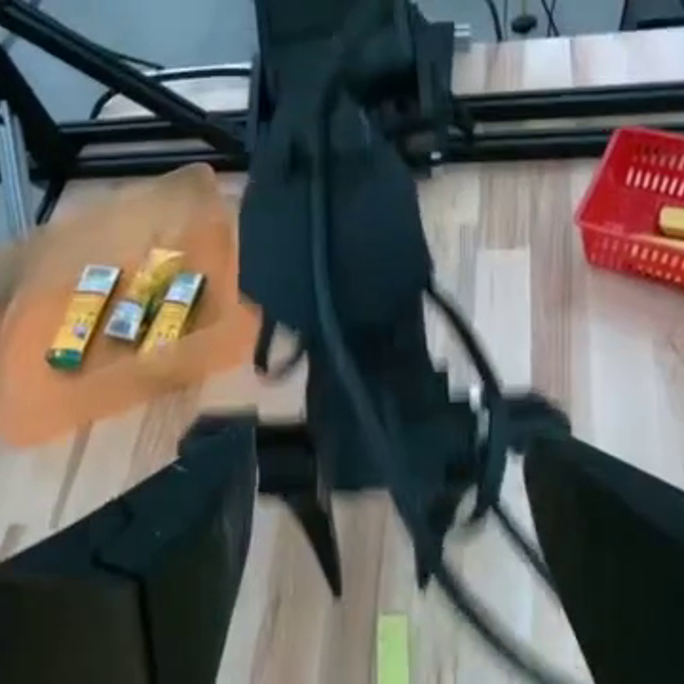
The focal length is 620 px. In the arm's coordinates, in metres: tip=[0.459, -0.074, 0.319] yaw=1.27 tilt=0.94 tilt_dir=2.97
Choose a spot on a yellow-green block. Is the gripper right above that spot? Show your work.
Yellow-green block: at (394, 624)
Going straight down, the gripper lands at: (441, 658)
Offset right in the picture ≈ -0.029 m
Offset up in the picture ≈ 0.021 m
Picture right, in the arm's axes = (cos(yaw), sin(yaw)) = (cos(1.27), sin(1.27)) = (0.296, 0.955)
Picture up, in the arm's axes = (-sin(yaw), cos(yaw)) = (-0.955, 0.296)
Move = offset right * picture right + offset up * picture up = -0.029 * (0.296, 0.955) + 0.021 * (-0.955, 0.296) = (-0.029, -0.021) m
New position = tip + move = (0.459, -0.074) + (-0.029, -0.021) = (0.430, -0.095) m
Distance to move = sqrt((-0.029)^2 + (-0.021)^2) = 0.036 m
Lined up (within 0.02 m)? 0.036 >= 0.02, so no
